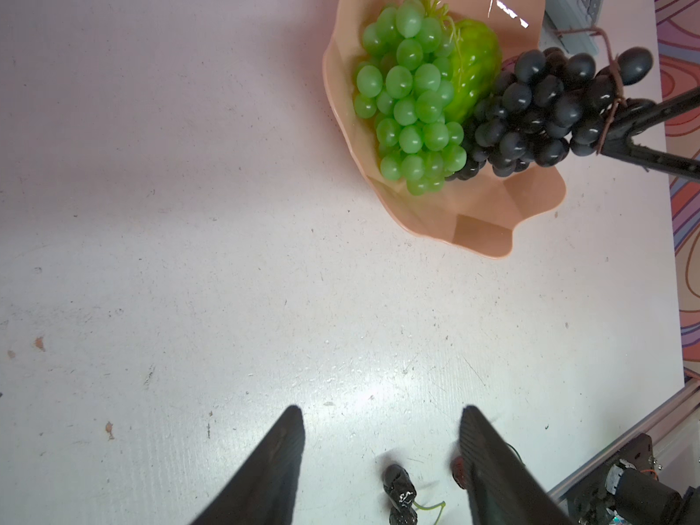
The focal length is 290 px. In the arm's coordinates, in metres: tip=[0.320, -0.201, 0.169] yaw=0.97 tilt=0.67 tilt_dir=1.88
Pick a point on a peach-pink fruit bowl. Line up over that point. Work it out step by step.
Peach-pink fruit bowl: at (482, 222)
Going straight down, the gripper lands at: (290, 335)
Gap right in the image ≈ 0.166 m
Gap up in the image ≈ 0.091 m
Image right, in the arm's axes = (cos(yaw), sin(yaw)) = (cos(0.97), sin(0.97)) = (0.565, 0.825)
Image up, in the arm's axes = (-sin(yaw), cos(yaw)) = (-0.825, 0.565)
Move = gap right * image right + gap up * image up = 0.166 * (0.565, 0.825) + 0.091 * (-0.825, 0.565) = (0.019, 0.188) m
Goal = tip + move = (0.320, -0.201) + (0.019, 0.188) = (0.339, -0.013) m
Distance to move = sqrt(0.019^2 + 0.188^2) = 0.189 m
Lined up to begin with (within 0.02 m)? 0.189 >= 0.02, so no
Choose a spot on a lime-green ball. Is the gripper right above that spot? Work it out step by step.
Lime-green ball: at (476, 68)
Going straight down, the gripper lands at: (290, 335)
Gap right in the image ≈ 0.125 m
Gap up in the image ≈ 0.196 m
Image right, in the arm's axes = (cos(yaw), sin(yaw)) = (cos(0.97), sin(0.97)) = (0.565, 0.825)
Image up, in the arm's axes = (-sin(yaw), cos(yaw)) = (-0.825, 0.565)
Move = gap right * image right + gap up * image up = 0.125 * (0.565, 0.825) + 0.196 * (-0.825, 0.565) = (-0.091, 0.214) m
Goal = tip + move = (0.320, -0.201) + (-0.091, 0.214) = (0.229, 0.013) m
Distance to move = sqrt((-0.091)^2 + 0.214^2) = 0.233 m
Lined up (within 0.02 m)? 0.233 >= 0.02, so no
